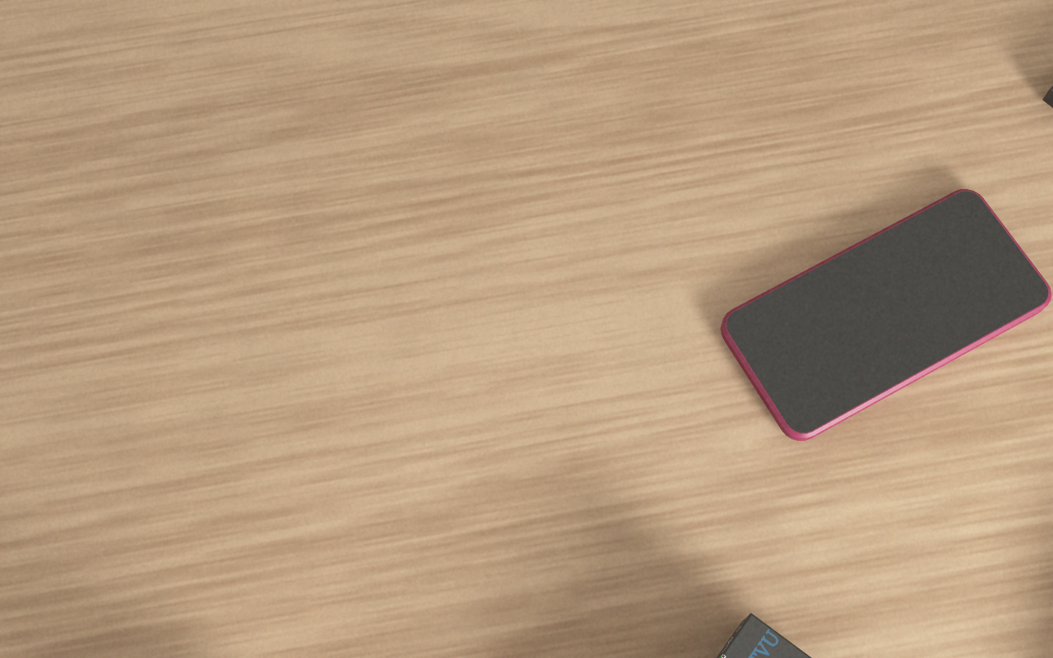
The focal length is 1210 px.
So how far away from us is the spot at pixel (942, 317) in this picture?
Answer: 55.4 cm
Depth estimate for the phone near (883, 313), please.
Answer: 55.6 cm
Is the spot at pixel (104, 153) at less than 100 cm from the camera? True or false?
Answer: true
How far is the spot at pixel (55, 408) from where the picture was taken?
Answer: 56.7 cm
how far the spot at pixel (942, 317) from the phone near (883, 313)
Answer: 2.6 cm
